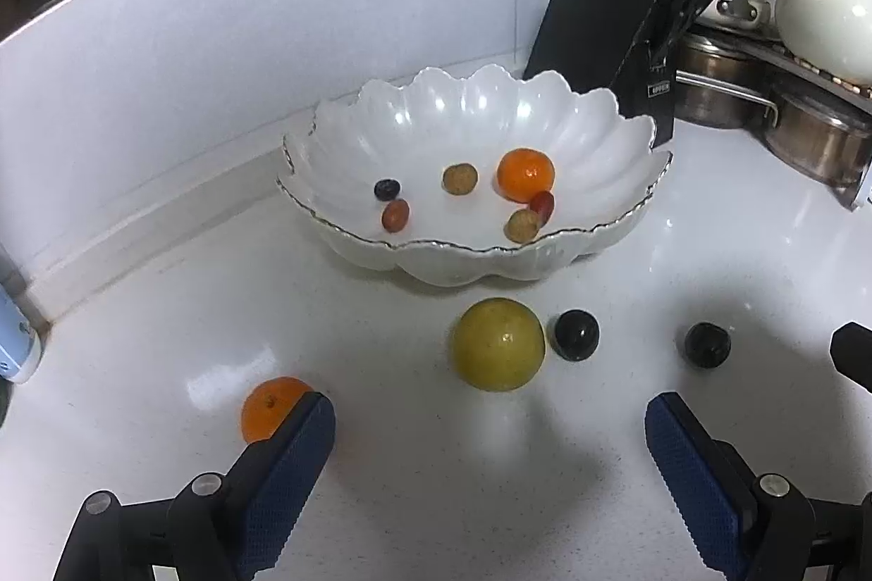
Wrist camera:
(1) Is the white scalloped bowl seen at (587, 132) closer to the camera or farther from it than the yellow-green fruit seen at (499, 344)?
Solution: Farther.
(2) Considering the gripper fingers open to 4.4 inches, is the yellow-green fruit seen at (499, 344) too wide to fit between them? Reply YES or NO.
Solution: NO.
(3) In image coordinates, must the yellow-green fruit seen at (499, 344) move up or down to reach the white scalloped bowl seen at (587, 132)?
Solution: Up.
